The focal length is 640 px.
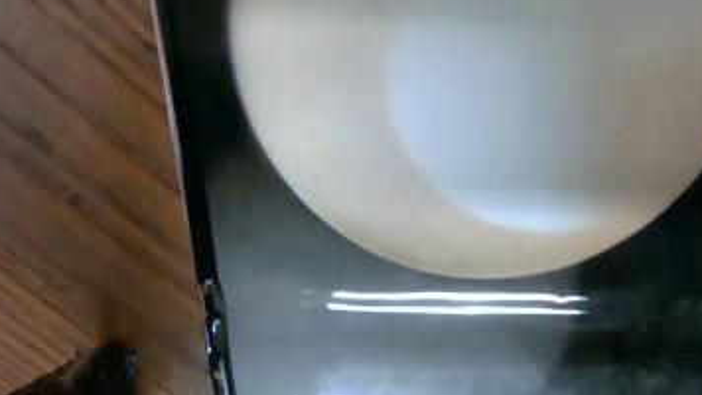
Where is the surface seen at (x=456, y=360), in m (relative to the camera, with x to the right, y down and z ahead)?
(0.015, 0.023, 0.090)

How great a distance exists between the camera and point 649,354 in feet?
0.283

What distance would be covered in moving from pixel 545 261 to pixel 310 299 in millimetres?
32

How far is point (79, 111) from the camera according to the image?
8.8 centimetres

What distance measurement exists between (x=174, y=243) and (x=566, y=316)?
0.183 ft

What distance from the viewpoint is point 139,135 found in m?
0.089

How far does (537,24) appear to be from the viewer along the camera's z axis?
69mm

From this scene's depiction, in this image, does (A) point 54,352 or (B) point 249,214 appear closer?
(B) point 249,214

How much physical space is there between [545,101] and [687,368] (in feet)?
0.152

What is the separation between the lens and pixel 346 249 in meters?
0.085

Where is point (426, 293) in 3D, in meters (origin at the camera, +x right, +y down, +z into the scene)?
(0.010, 0.013, 0.086)

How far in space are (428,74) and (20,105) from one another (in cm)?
5.4

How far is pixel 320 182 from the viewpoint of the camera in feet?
0.267

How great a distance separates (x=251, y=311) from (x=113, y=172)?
26 millimetres

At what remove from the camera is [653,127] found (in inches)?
2.84

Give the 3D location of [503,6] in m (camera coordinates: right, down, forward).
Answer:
(0.017, -0.021, 0.069)

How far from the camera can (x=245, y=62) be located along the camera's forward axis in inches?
3.03

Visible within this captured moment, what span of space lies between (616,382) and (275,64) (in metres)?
0.064

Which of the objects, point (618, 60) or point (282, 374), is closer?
point (618, 60)

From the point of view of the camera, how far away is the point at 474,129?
75mm

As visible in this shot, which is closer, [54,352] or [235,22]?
[235,22]
